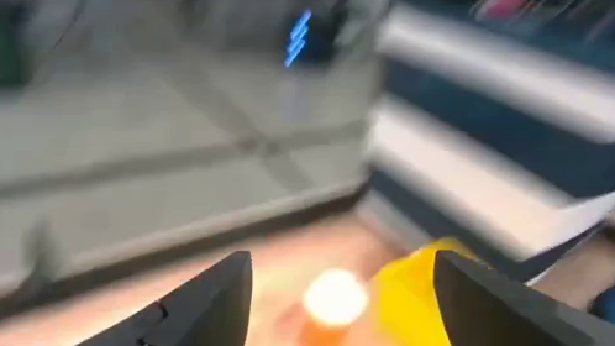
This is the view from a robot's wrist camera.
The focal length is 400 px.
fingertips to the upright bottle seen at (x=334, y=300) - 0.228 m.
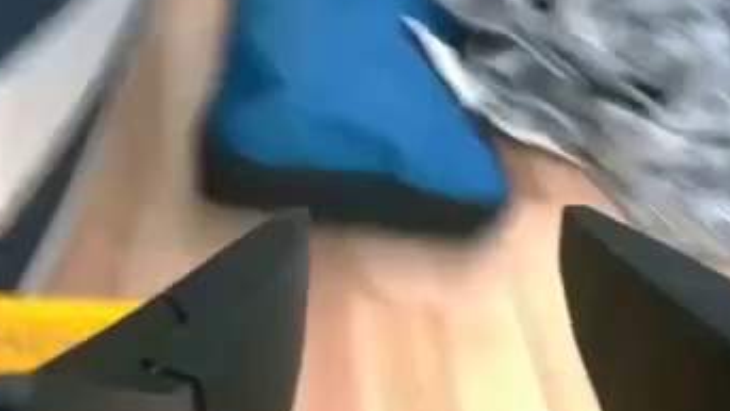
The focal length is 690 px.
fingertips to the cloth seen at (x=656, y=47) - 0.402 m.
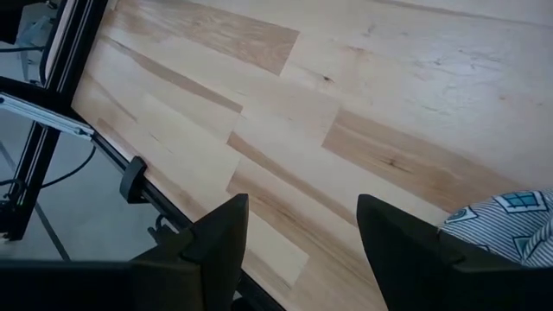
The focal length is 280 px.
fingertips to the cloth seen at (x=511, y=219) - 0.120 m.
